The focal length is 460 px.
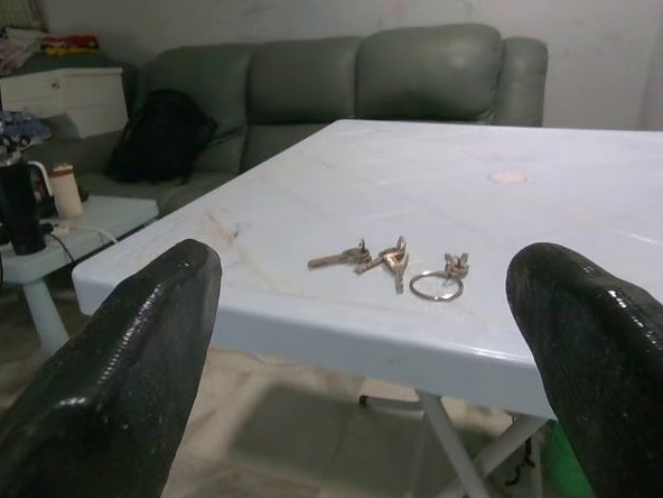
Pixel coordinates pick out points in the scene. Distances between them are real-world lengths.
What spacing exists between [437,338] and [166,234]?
1.014 ft

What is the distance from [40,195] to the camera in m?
1.139

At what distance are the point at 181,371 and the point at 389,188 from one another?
0.536 meters

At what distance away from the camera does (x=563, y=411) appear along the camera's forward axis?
8.3cm

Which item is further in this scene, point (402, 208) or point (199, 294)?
point (402, 208)

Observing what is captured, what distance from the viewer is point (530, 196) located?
0.547m

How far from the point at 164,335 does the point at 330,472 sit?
3.555ft

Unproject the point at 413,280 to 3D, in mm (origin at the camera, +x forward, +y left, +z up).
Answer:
(369, -66, -25)

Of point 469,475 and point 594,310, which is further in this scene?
point 469,475

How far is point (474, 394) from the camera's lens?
0.948ft

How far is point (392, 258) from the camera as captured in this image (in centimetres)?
39.6

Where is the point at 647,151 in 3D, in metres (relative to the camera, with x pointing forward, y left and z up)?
(0.773, -0.536, 0.165)

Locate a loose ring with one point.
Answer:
[433, 286]

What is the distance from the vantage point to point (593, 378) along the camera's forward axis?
0.073 m

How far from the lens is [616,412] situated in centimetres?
6.8

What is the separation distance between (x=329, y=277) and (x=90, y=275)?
0.209m

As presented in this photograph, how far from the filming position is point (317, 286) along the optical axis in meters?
0.370

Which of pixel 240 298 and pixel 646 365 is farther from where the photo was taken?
pixel 240 298
